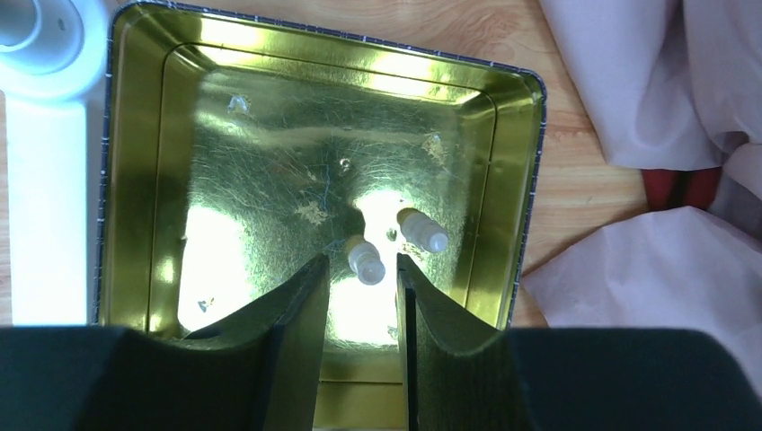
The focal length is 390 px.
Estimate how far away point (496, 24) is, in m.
0.207
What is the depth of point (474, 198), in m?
0.214
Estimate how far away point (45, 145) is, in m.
0.163
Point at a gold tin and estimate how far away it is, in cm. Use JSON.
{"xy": [295, 129], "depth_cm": 19.5}
